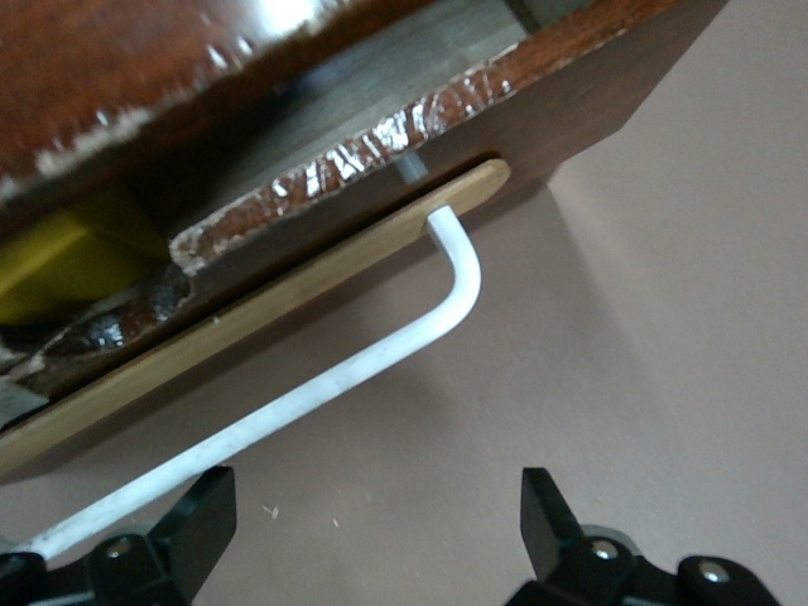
### How far do the fingertips need to slide left or right to match up with the handle seen at <450, 236>?
Right: 0.9in

### For this image, determine the depth of the handle seen at <450, 236>.
Roughly 5.6in

